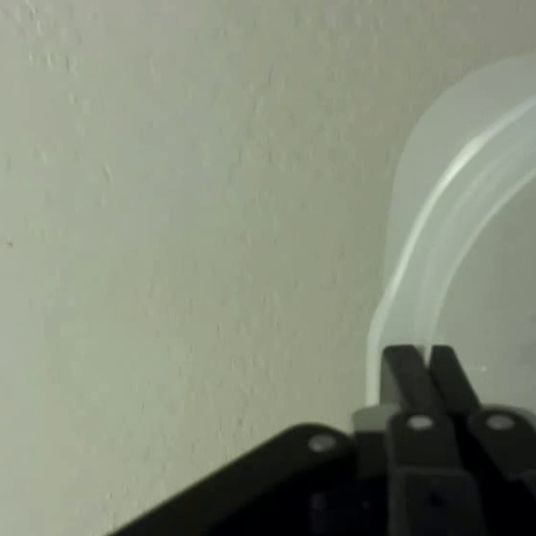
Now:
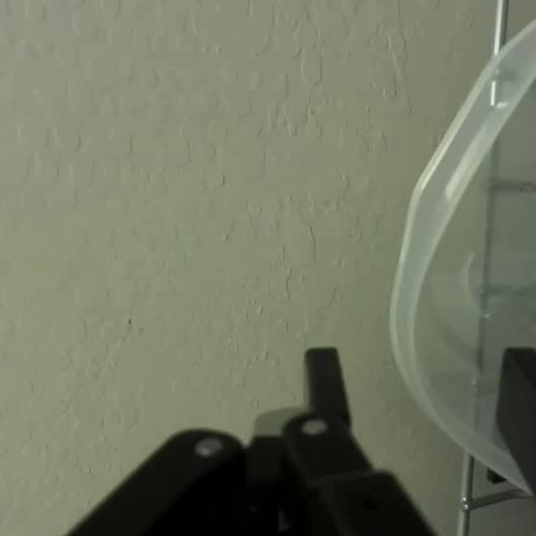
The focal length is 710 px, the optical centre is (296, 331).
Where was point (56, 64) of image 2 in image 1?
[398, 80]
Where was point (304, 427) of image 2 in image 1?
on the gripper
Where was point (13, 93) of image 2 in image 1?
[374, 106]
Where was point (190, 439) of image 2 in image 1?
on the gripper
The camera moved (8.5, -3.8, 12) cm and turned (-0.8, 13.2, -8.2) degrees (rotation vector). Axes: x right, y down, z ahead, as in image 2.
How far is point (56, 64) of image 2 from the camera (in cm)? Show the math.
Match in image 1: (398, 80)
Lens distortion: small
With the camera's turn undone = (398, 80) rotated by (0.8, -13.2, 8.2) degrees = (269, 77)
Disparity in x = 269 - 56 = 213 px
Pixels from centre = 269 - 296 = -27 px
Depth = (focal length * move right - pixels from centre * move ahead) / disparity = (710 * 8.5 - (-27) * 12) / 213 = (6035 - (-324)) / 213 = 6359 / 213 = 29.9 cm
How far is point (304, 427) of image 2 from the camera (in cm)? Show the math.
Match in image 1: it moves with the camera, so can't triangulate
Estimated depth ≈ 12.6 cm
